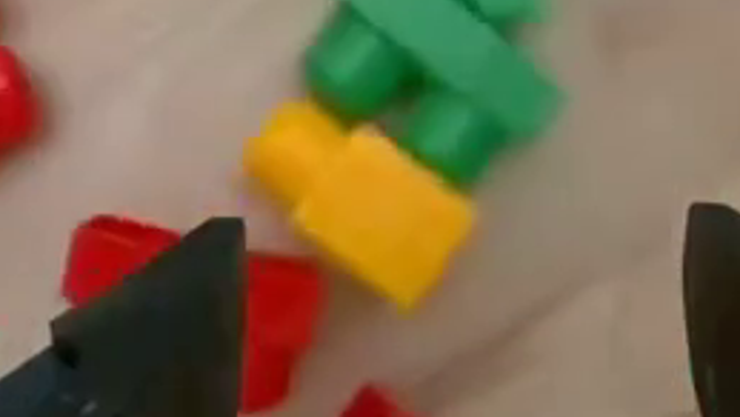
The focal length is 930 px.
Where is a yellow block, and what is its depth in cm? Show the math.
Location: (378, 212)
Edge pixels: (265, 127), (446, 263)
Span in pixels = √((446 - 265)² + (263 - 127)²) = 226 px
Physical span ≈ 6.1 cm
Depth = focal length × physical span / span in pixels = 930 × 6.1 / 226 = 25.1 cm
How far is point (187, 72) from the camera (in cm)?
27.7
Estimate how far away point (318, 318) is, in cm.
27.1
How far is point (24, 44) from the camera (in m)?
0.274
